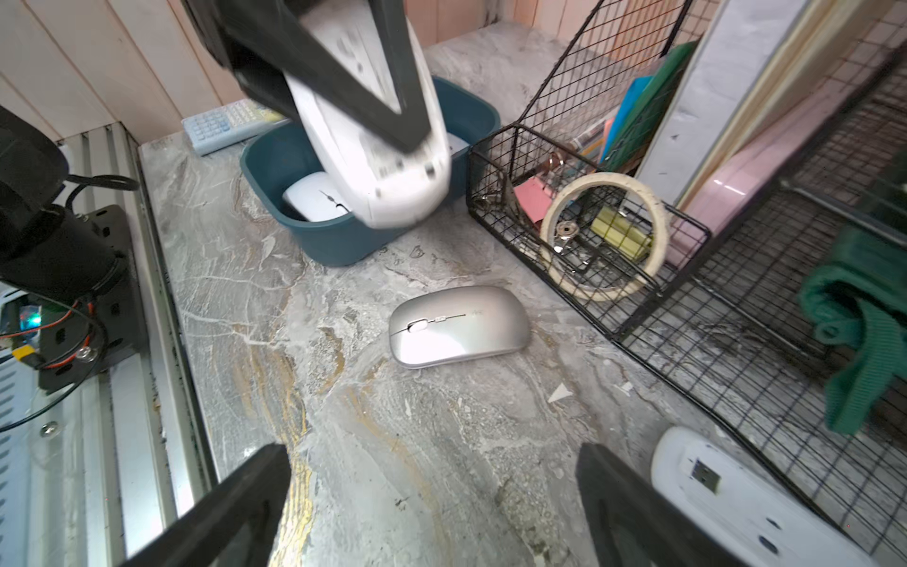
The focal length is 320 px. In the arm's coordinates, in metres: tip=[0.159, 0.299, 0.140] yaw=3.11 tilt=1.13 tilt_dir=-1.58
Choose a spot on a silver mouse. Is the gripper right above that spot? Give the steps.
Silver mouse: pixel (459, 325)
Spot straight below the gripper: (447, 506)
Error right in the image ≈ 0.011 m
Error up in the image ≈ 0.106 m
Image right, in the arm's axes = (cos(yaw), sin(yaw)) = (cos(3.11), sin(3.11)) = (-1.000, 0.032)
Image up, in the arm's axes = (-sin(yaw), cos(yaw)) = (-0.032, -1.000)
Move = error right · image right + error up · image up = 0.011 · (-1.000, 0.032) + 0.106 · (-0.032, -1.000) = (-0.014, -0.106) m
New position = tip + move = (0.159, 0.299) + (-0.014, -0.106) = (0.145, 0.193) m
Length of the move = √((-0.014)² + (-0.106)²) = 0.107 m
Lined up (within 0.02 m)? 0.107 ≥ 0.02, so no
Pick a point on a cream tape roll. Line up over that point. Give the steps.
Cream tape roll: pixel (603, 178)
Spot straight below the gripper: (447, 506)
Error right in the image ≈ 0.124 m
Error up in the image ≈ 0.192 m
Image right, in the arm's axes = (cos(yaw), sin(yaw)) = (cos(3.11), sin(3.11)) = (-1.000, 0.032)
Image up, in the arm's axes = (-sin(yaw), cos(yaw)) = (-0.032, -1.000)
Move = error right · image right + error up · image up = 0.124 · (-1.000, 0.032) + 0.192 · (-0.032, -1.000) = (-0.130, -0.188) m
New position = tip + move = (0.159, 0.299) + (-0.130, -0.188) = (0.029, 0.111) m
Length of the move = √((-0.130)² + (-0.188)²) = 0.229 m
Already lined up (within 0.02 m)? 0.229 ≥ 0.02, so no
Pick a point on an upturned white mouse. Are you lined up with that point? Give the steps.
Upturned white mouse: pixel (737, 496)
Spot straight below the gripper: (447, 506)
Error right in the image ≈ 0.162 m
Error up in the image ≈ 0.004 m
Image right, in the arm's axes = (cos(yaw), sin(yaw)) = (cos(3.11), sin(3.11)) = (-1.000, 0.032)
Image up, in the arm's axes = (-sin(yaw), cos(yaw)) = (-0.032, -1.000)
Move = error right · image right + error up · image up = 0.162 · (-1.000, 0.032) + 0.004 · (-0.032, -1.000) = (-0.162, 0.001) m
New position = tip + move = (0.159, 0.299) + (-0.162, 0.001) = (-0.003, 0.300) m
Length of the move = √((-0.162)² + 0.001²) = 0.162 m
Lined up (within 0.02 m)? 0.162 ≥ 0.02, so no
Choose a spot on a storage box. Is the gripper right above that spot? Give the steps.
Storage box: pixel (343, 245)
Spot straight below the gripper: (447, 506)
Error right in the image ≈ -0.089 m
Error up in the image ≈ 0.175 m
Image right, in the arm's axes = (cos(yaw), sin(yaw)) = (cos(3.11), sin(3.11)) = (-1.000, 0.032)
Image up, in the arm's axes = (-sin(yaw), cos(yaw)) = (-0.032, -1.000)
Move = error right · image right + error up · image up = -0.089 · (-1.000, 0.032) + 0.175 · (-0.032, -1.000) = (0.083, -0.178) m
New position = tip + move = (0.159, 0.299) + (0.083, -0.178) = (0.242, 0.121) m
Length of the move = √(0.083² + (-0.178)²) = 0.196 m
Lined up (within 0.02 m)? 0.196 ≥ 0.02, so no
